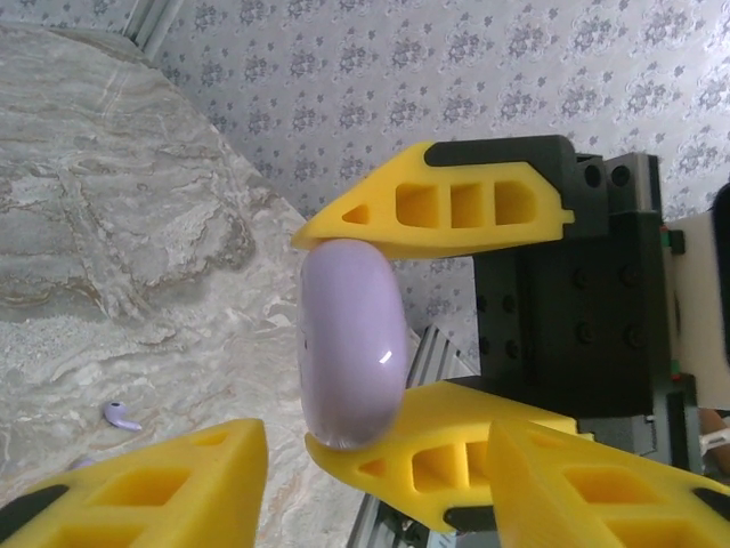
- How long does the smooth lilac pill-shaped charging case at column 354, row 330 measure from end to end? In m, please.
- 0.044 m
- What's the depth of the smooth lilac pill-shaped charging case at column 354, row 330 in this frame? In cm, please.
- 8.5 cm
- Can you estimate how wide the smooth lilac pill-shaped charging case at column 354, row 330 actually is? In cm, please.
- 2.3 cm
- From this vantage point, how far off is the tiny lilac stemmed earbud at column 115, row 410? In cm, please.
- 36.0 cm
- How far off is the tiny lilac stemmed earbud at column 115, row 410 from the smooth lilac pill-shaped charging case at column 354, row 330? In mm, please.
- 357 mm
